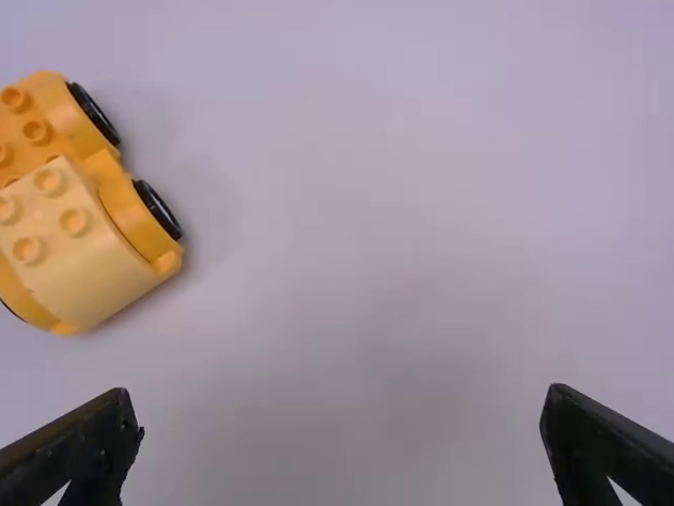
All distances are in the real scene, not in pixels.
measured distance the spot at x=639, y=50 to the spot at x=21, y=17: 0.290 m
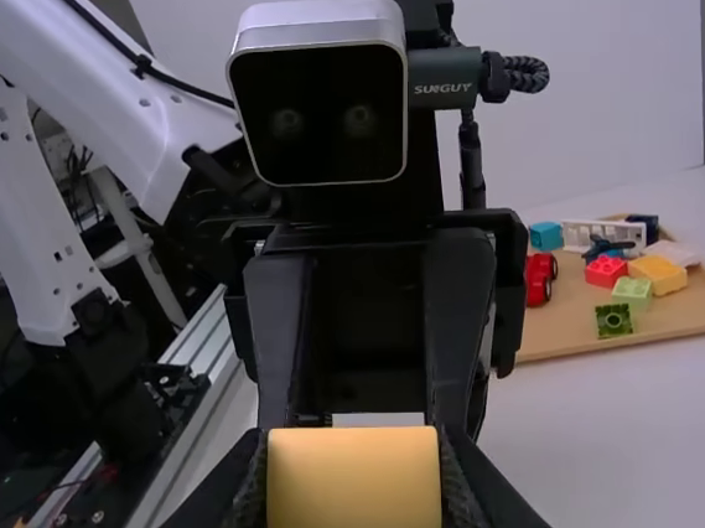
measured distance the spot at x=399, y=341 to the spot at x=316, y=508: 0.085 m
